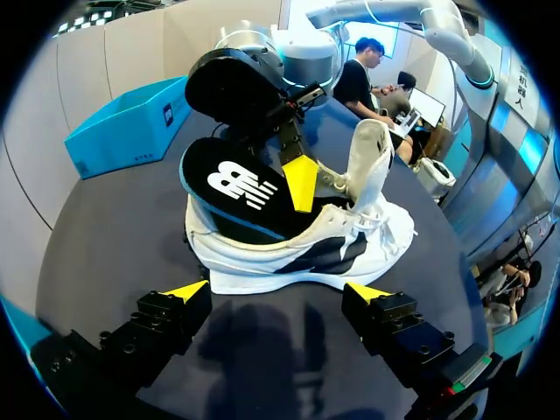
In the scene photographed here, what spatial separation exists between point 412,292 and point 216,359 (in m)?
0.273

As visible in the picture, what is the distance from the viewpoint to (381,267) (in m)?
0.187

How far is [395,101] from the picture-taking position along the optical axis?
130.5 centimetres

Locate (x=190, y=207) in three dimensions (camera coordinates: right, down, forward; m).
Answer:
(-0.074, -0.005, 0.144)

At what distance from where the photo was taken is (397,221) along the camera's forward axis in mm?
192

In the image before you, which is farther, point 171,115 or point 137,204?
point 171,115

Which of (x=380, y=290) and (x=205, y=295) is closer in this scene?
(x=205, y=295)

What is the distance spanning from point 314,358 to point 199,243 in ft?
0.551

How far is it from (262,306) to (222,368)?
0.088 m

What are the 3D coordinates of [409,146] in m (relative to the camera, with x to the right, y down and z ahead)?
(0.960, -0.494, 1.032)

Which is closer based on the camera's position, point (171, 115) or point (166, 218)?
point (166, 218)

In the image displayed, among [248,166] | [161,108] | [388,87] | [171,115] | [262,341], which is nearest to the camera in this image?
[248,166]

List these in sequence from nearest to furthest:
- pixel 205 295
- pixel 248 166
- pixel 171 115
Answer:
pixel 205 295, pixel 248 166, pixel 171 115

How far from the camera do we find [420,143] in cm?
175.0

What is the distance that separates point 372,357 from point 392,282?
111mm

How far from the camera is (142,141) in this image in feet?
0.956

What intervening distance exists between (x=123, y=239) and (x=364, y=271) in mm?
341

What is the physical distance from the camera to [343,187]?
0.582 ft

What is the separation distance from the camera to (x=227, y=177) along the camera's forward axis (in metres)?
0.114

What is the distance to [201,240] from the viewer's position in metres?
0.140

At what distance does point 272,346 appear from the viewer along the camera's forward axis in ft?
0.524

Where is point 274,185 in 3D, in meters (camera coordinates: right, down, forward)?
(-0.003, -0.023, 0.146)

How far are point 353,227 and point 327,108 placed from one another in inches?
26.87
